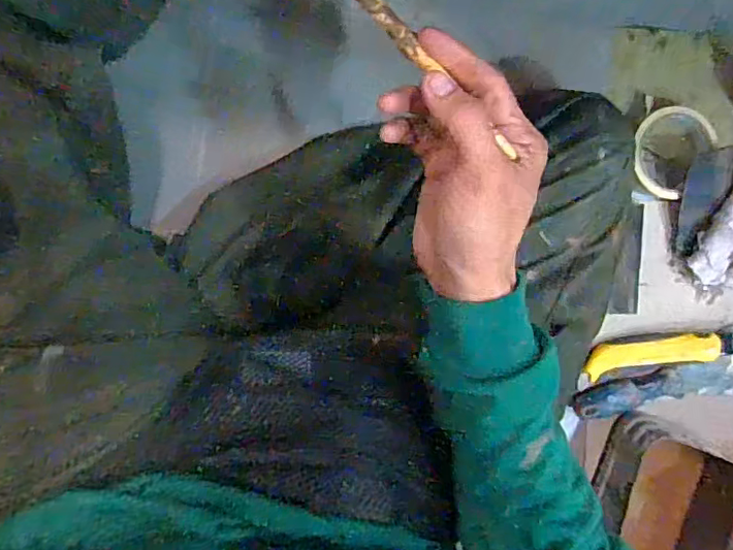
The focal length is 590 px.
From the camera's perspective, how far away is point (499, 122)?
300mm

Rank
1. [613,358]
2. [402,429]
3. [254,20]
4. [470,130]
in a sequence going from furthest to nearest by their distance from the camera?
[613,358] > [254,20] > [402,429] > [470,130]

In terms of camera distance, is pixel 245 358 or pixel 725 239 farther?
pixel 725 239

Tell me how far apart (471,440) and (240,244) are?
25.0 cm

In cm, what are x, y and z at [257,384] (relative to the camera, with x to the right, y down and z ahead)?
(-7.3, 7.3, 42.9)

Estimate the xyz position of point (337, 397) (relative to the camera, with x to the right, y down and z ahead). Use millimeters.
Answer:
(-18, 82, 424)

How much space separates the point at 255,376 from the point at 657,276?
16.84 inches

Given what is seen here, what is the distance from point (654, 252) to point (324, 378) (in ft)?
1.264

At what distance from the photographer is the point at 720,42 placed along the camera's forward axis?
568mm

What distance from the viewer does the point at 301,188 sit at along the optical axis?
540 millimetres

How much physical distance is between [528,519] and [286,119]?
0.418 m

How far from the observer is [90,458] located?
0.397 m

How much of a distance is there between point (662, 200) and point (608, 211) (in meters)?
0.160

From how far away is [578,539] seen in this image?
360 millimetres

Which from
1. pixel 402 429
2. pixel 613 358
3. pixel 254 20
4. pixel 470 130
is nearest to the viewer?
pixel 470 130

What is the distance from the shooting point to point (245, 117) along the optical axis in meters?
0.579

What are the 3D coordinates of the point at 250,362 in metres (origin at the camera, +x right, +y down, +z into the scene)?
(-0.080, 0.059, 0.436)

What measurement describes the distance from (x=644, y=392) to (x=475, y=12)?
43.2cm

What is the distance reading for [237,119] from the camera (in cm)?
57.7

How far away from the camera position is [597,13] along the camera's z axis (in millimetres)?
556

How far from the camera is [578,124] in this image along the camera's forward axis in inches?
18.13
